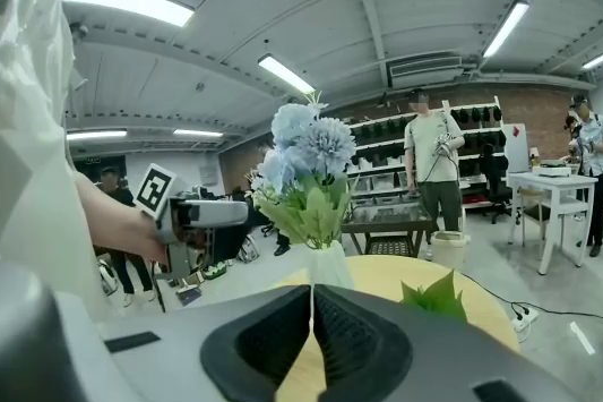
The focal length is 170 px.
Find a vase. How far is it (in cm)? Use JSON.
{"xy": [326, 263], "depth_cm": 20.8}
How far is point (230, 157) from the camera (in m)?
5.029
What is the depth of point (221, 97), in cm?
275.9
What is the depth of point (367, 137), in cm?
296.9
